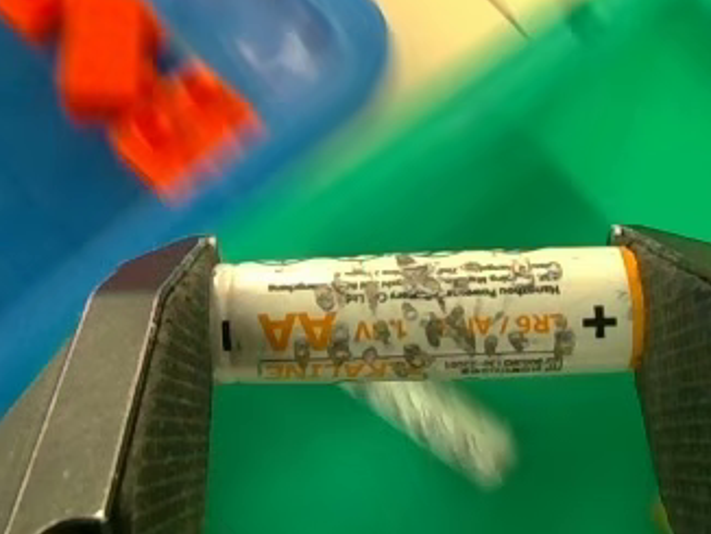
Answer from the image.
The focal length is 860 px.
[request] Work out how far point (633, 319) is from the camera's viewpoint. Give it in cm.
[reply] 9.7
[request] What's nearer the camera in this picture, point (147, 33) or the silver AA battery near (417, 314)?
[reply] silver AA battery near (417, 314)
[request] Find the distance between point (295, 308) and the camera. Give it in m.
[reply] 0.096
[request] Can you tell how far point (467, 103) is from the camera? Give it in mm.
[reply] 173
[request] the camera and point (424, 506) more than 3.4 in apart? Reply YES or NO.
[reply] YES.
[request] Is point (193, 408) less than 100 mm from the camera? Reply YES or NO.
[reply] YES.
